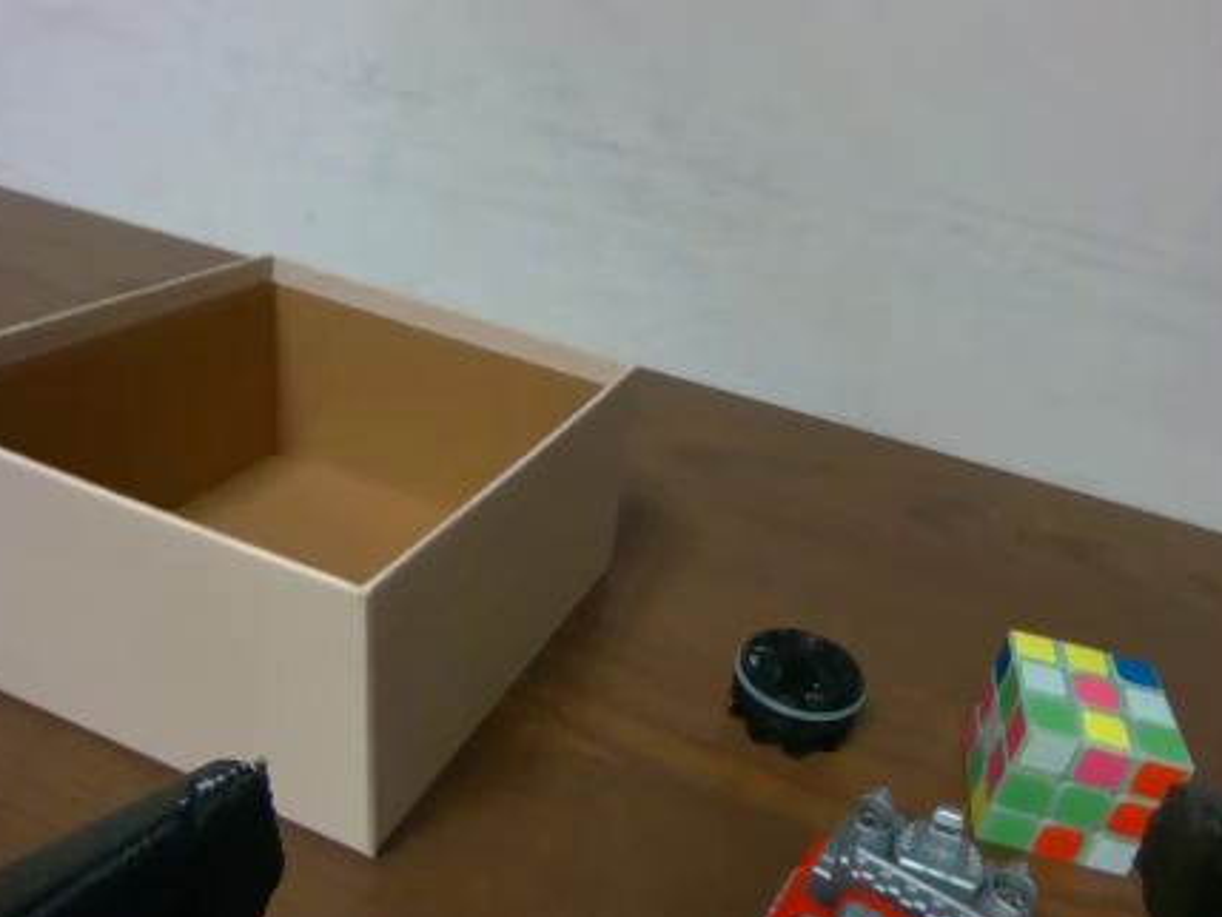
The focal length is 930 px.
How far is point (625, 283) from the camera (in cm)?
61.8
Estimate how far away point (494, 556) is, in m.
0.30
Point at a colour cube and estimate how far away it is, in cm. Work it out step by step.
Position in the image: (1072, 741)
Endpoints: (970, 728), (1180, 779)
Apparent size = sqrt((1180 - 970)^2 + (779 - 728)^2) = 216 px
True size: about 7.4 cm
Distance = focal length * true size / apparent size = 930 * 7.4 / 216 = 31.9 cm
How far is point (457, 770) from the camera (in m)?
0.32
